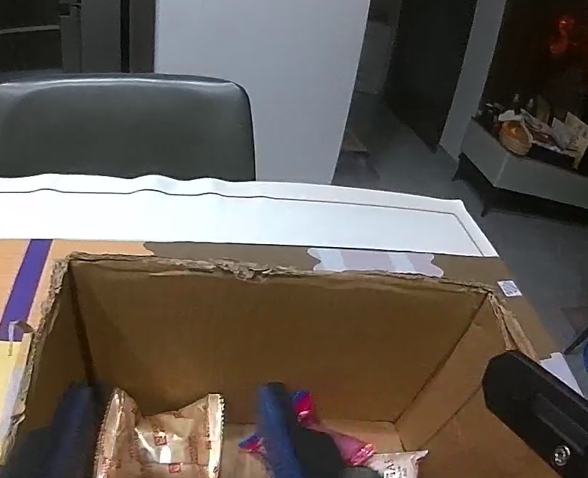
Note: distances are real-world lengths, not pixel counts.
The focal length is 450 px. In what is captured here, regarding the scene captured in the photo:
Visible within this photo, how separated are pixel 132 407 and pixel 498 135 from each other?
7.594 feet

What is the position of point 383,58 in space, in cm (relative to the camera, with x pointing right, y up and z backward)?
(76.6, 139.7, -329.7)

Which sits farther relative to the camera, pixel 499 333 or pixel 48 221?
pixel 48 221

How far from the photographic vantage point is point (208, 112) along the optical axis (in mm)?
561

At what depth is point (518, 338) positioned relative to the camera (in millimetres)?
217

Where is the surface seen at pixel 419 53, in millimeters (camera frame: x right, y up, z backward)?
(953, 1295, -2935)

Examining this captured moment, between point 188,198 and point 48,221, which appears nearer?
point 48,221

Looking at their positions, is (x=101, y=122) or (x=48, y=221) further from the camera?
(x=101, y=122)

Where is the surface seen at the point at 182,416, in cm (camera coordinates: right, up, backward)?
(-6.3, -10.6, -24.6)

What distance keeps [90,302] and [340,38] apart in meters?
1.216

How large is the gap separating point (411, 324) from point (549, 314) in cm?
187.8

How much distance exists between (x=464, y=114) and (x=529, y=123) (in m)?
0.452

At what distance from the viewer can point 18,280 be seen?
358 millimetres

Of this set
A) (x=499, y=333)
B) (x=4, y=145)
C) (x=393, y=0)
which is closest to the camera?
(x=499, y=333)

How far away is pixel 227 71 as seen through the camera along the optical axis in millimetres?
1217

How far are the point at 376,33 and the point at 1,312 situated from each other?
342.2 cm

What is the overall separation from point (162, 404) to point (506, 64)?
8.283ft

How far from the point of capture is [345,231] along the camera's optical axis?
531 millimetres

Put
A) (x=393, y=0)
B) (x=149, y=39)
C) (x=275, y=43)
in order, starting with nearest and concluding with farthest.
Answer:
(x=149, y=39) < (x=275, y=43) < (x=393, y=0)

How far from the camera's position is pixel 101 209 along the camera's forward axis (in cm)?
46.9

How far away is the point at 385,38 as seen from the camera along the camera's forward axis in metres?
3.209

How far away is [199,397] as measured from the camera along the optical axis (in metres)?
0.264

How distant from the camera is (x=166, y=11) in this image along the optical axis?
1068mm
